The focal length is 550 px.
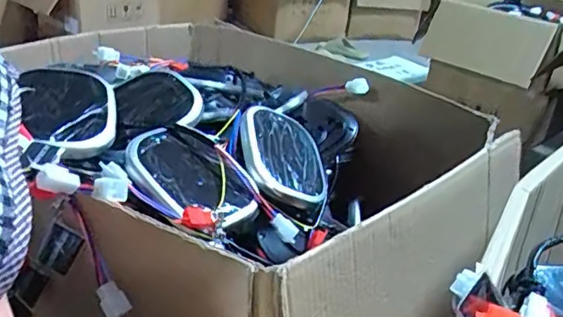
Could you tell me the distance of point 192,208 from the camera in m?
0.543

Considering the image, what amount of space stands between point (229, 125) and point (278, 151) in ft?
0.266

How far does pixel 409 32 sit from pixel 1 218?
2529mm

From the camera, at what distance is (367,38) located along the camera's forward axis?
2.809 meters

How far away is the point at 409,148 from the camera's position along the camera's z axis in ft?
3.067

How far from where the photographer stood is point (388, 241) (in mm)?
502

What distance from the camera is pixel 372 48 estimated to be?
2702 millimetres

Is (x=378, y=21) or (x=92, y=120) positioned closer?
(x=92, y=120)

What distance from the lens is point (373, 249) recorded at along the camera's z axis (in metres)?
0.486

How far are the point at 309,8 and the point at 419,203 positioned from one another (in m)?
2.443

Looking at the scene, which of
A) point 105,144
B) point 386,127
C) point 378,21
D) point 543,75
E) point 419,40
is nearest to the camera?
point 105,144

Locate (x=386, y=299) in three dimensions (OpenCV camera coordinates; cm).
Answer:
(9.8, 13.0, 51.5)

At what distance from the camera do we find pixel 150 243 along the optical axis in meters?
0.436

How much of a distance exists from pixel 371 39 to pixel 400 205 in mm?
2373

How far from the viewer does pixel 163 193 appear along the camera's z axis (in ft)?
1.801

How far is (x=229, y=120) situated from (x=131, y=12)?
73.51 inches

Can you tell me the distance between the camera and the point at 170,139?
2.019 feet

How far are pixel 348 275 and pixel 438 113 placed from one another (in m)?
0.455

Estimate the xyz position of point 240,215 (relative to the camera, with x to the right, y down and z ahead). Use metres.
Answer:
(-0.043, 0.060, 0.582)

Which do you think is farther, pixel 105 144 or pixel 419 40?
pixel 419 40

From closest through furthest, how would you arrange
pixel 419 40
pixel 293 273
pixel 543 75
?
pixel 293 273, pixel 543 75, pixel 419 40

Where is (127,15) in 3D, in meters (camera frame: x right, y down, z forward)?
(-0.661, -0.616, 2.385)
